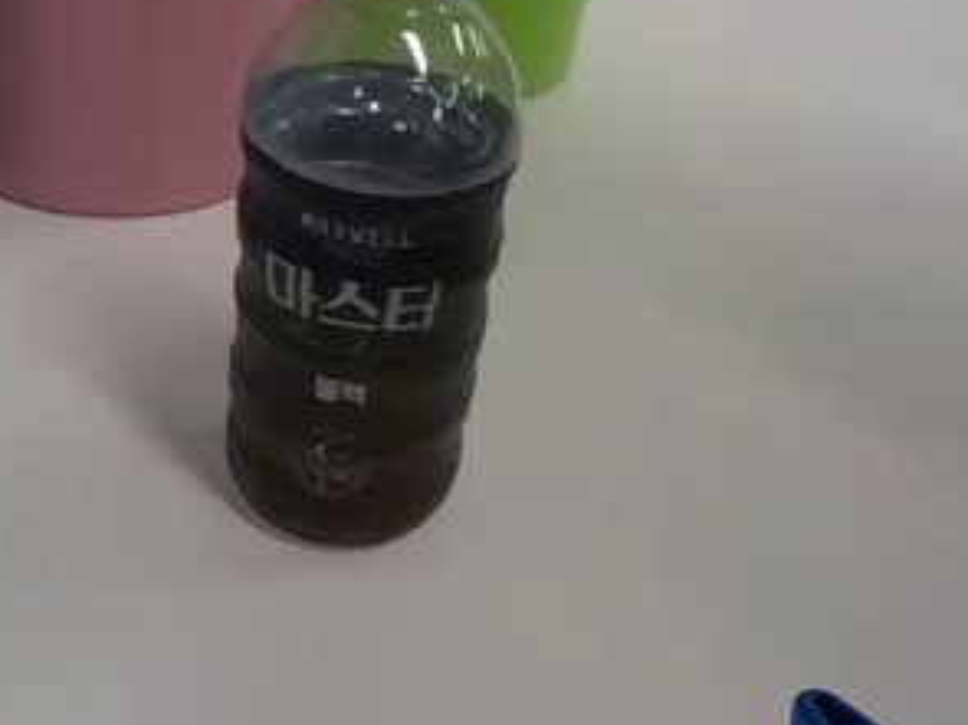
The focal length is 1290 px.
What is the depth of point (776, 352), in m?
0.45
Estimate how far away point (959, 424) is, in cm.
42.7
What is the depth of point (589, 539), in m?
0.37
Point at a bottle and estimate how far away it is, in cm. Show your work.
Pixel: (378, 155)
Edges: (240, 187), (498, 200)
Apparent span = √((498 − 240)² + (200 − 187)²) = 258 px
True span ≈ 6.3 cm
Depth = focal length × true span ÷ apparent span = 1290 × 6.3 ÷ 258 = 31.5 cm
